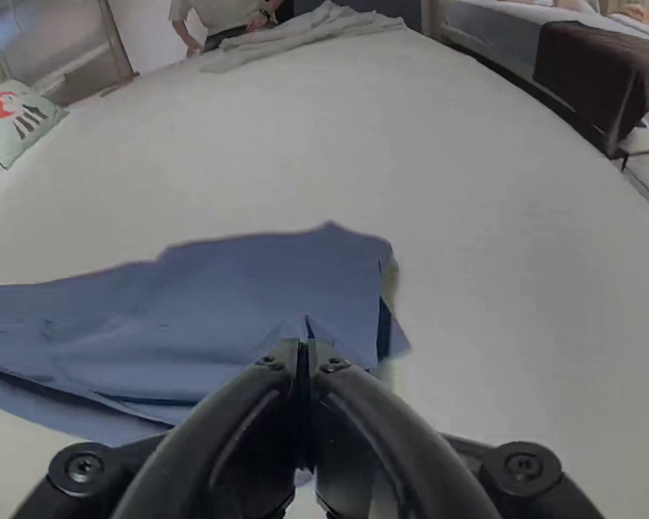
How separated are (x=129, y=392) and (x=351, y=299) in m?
0.17

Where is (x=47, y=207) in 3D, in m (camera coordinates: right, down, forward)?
(-0.477, -0.069, 0.383)

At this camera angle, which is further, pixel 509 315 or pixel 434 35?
pixel 434 35

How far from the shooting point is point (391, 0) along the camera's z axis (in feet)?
6.53

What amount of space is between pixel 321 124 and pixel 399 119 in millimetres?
106

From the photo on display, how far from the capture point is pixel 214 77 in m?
0.67

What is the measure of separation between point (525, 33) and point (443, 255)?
5.836 ft

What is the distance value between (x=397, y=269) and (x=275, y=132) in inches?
10.73

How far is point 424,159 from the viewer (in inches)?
12.16

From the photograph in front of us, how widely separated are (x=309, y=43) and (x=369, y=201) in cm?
74.2

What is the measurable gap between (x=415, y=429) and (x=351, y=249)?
18.0 cm

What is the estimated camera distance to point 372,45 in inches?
25.90

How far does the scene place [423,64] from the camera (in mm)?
513

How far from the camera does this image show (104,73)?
1727 mm

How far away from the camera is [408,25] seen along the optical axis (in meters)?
2.18

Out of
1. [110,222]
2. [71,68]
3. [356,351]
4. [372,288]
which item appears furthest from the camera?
[71,68]

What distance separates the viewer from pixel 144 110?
23.83 inches

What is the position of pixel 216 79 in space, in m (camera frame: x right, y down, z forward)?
(-0.271, -0.441, 0.643)

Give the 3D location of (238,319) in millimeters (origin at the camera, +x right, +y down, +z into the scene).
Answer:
(-59, 43, 208)

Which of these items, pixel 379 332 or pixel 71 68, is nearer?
pixel 379 332

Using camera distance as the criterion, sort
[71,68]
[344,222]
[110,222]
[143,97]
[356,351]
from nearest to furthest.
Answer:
[356,351] < [344,222] < [110,222] < [143,97] < [71,68]

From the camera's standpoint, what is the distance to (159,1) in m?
1.67

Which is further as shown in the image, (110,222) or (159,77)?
(159,77)
